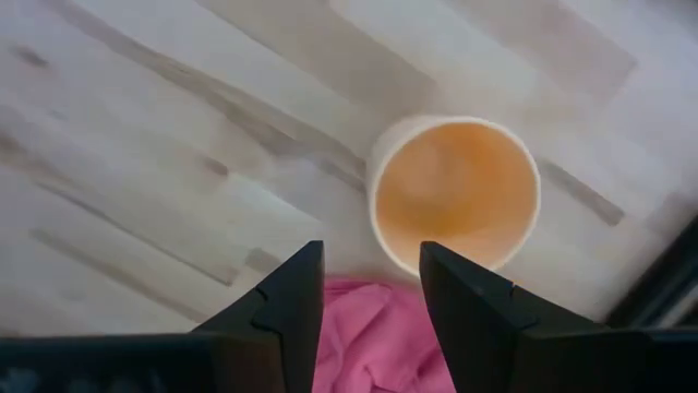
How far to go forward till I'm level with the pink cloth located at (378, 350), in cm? 12.1 cm ahead.
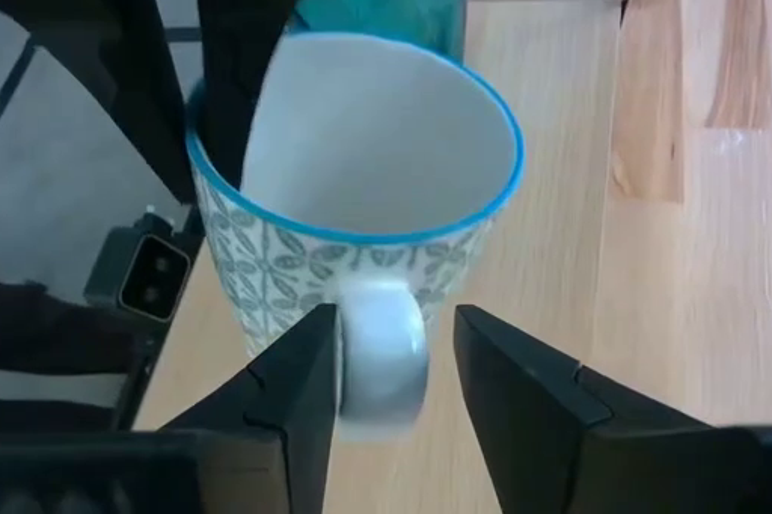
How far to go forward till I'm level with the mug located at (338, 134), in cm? 5.5 cm ahead.
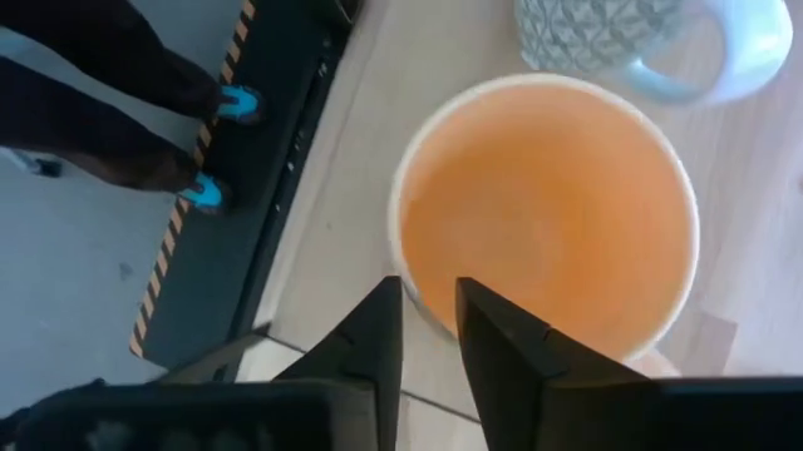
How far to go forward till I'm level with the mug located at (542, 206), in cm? 4.7 cm ahead.
